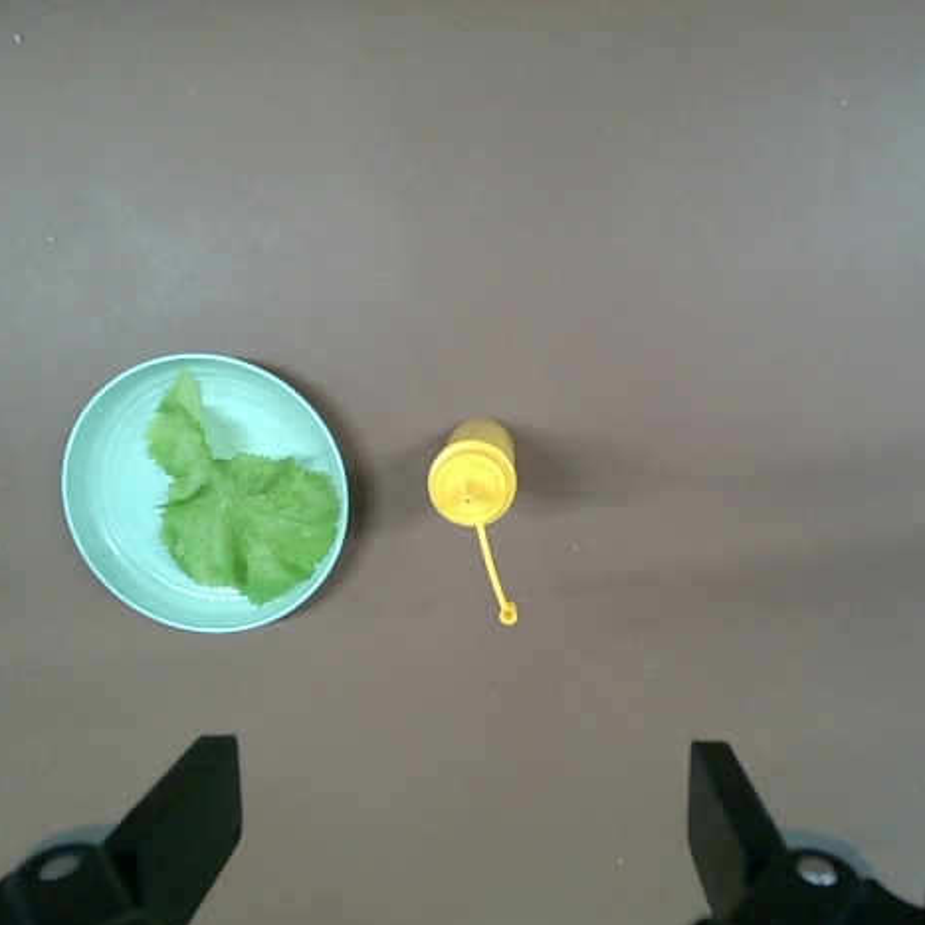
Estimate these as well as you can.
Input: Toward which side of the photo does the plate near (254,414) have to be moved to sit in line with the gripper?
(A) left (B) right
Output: B
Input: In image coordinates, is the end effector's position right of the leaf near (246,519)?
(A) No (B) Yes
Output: B
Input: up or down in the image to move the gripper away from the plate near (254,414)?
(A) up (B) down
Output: B
